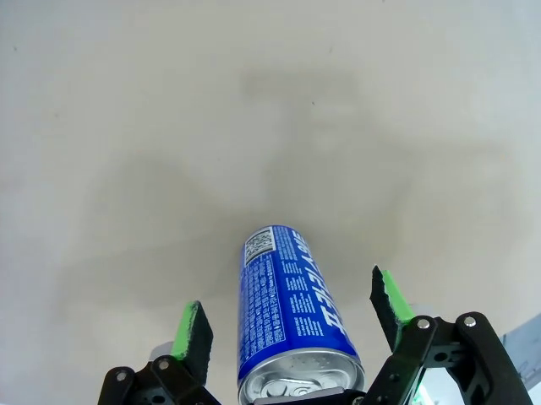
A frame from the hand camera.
[INFO] the point at [330, 229] distance from lens: 23 centimetres
[INFO] 3D distance between the point at [495, 64] and the point at [272, 254]: 25 centimetres
[INFO] est. distance the point at [119, 278] to the point at [330, 229]: 18 centimetres
[INFO] additional distance the point at [414, 175] beyond the point at [272, 254]: 5 centimetres
[INFO] the point at [103, 298] depth value: 23 centimetres
[INFO] dist the point at [414, 175] to the point at [103, 298]: 28 centimetres
